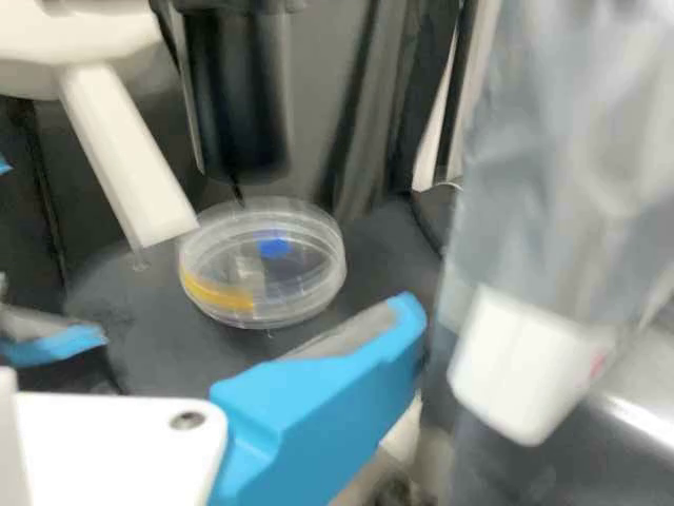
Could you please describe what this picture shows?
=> A blurry view shows a clear round dish with blue and yellow markings on a dark surface, with a blue and white gripper in front and white, grey and black equipment around it.
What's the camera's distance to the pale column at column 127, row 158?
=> The depth is 33.0 centimetres.
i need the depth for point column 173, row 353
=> 22.9 centimetres from the camera.
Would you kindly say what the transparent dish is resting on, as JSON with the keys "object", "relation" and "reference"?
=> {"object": "transparent dish", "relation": "on", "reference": "dark surface"}
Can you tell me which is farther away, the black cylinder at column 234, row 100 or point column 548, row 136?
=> The black cylinder at column 234, row 100 is the farther one.
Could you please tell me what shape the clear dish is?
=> The clear dish is round.
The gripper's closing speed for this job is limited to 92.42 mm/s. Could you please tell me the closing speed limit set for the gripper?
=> The gripper's closing speed is limited to 92.42 mm/s.
